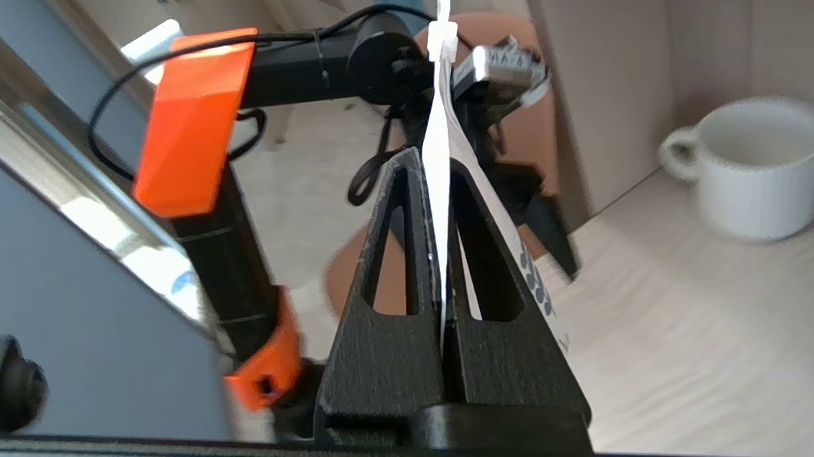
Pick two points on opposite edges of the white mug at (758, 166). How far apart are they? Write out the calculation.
Actual span ≈ 12.5 cm
Edges: (726, 105), (793, 233)
Span in the image = √((793 - 726)² + (233 - 105)²) = 144 px
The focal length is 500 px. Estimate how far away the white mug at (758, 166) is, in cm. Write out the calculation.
Distance = focal length · actual span / span in the image = 500 · 12.5 / 144 = 43.4 cm
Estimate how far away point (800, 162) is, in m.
0.38
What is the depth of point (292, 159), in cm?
223.6
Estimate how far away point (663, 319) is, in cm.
43.4
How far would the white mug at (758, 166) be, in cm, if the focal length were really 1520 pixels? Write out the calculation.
Distance = focal length · actual span / span in the image = 1520 · 12.5 / 144 = 131.9 cm
